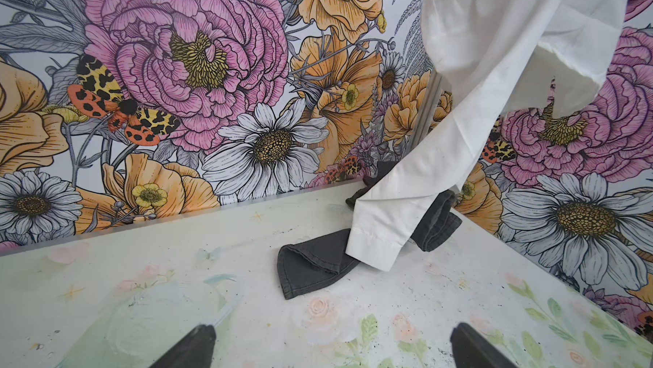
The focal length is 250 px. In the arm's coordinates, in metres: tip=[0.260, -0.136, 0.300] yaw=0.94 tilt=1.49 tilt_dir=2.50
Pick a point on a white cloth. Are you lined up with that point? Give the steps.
White cloth: pixel (505, 40)
Going straight down, the gripper lands: below the image
Gap right in the image ≈ 0.205 m
Gap up in the image ≈ 0.303 m
Image right, in the arm's axes = (cos(yaw), sin(yaw)) = (cos(0.94), sin(0.94)) = (0.590, 0.808)
Image up, in the arm's axes = (-sin(yaw), cos(yaw)) = (-0.808, 0.590)
Move = gap right × image right + gap up × image up = 0.205 × (0.590, 0.808) + 0.303 × (-0.808, 0.590) = (-0.124, 0.344) m
Target = tip + move = (0.260, -0.136) + (-0.124, 0.344) = (0.136, 0.208) m
Distance to move = √((-0.124)² + 0.344²) = 0.366 m
Lined up (within 0.02 m)? 0.366 ≥ 0.02, so no
